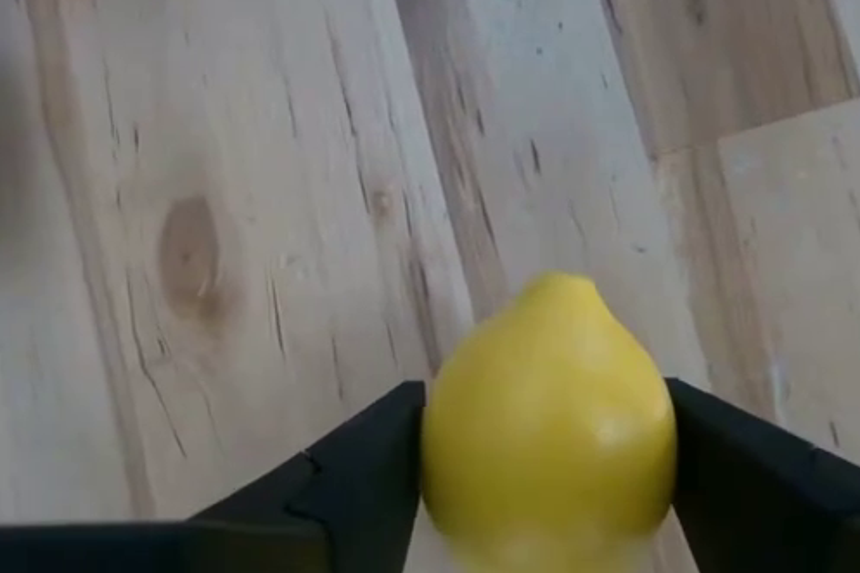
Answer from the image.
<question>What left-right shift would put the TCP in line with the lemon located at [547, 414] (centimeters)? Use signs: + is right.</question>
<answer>-0.3</answer>
